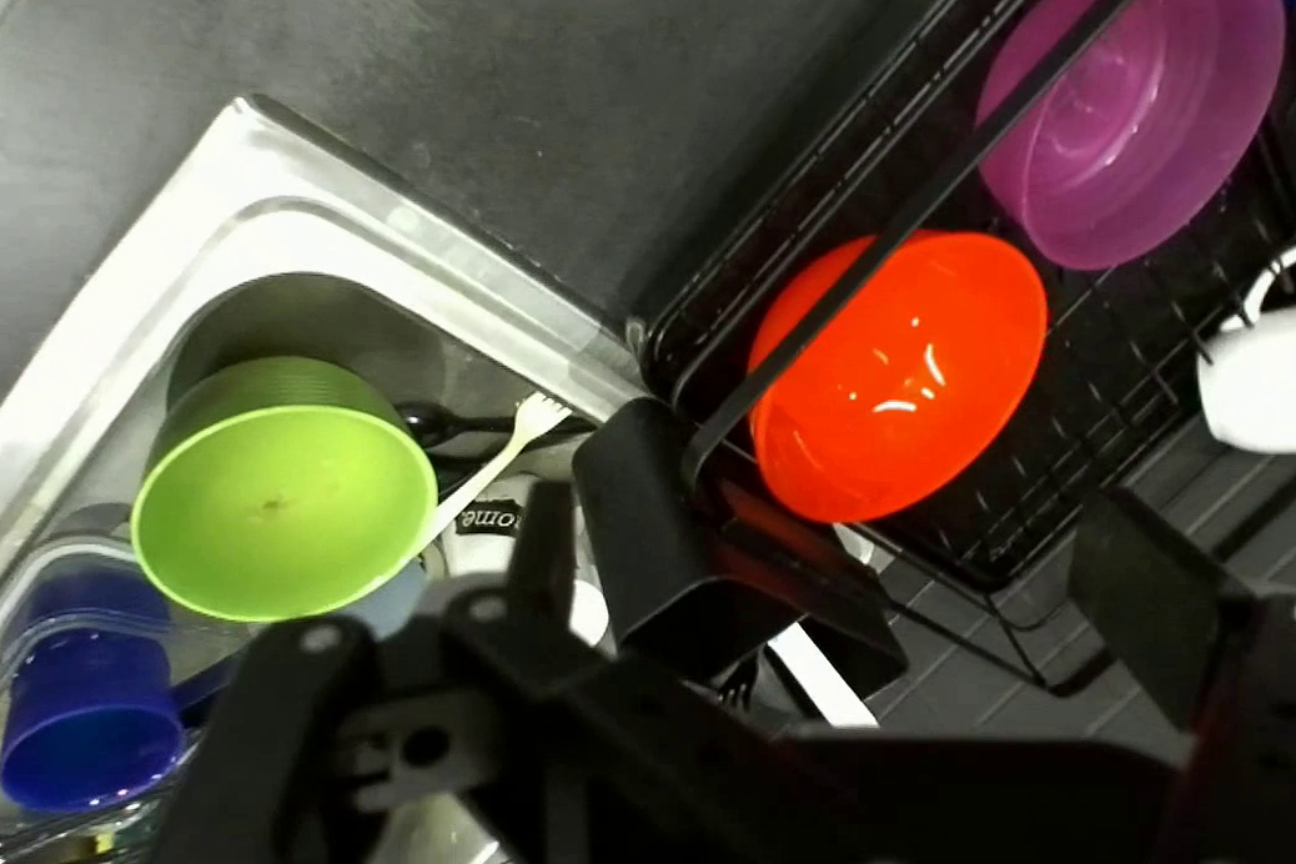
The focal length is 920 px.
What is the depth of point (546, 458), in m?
0.615
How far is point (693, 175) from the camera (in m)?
0.391
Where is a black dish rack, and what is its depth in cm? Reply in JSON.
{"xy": [877, 156], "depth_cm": 35.2}
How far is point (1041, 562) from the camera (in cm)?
60.7
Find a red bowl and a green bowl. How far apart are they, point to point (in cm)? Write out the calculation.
Red bowl: at (893, 400), depth ≈ 42.9 cm
Green bowl: at (284, 510), depth ≈ 51.1 cm
Offset in the image plane ≈ 32.5 cm
Depth offset = 51.1 - 42.9 = 8.2 cm
Straight-line distance = √(offset in the image plane² + depth offset²) = √(32.5² + 8.2²) = 33.5 cm
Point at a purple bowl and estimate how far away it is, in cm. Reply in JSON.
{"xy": [1121, 150], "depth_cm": 40.6}
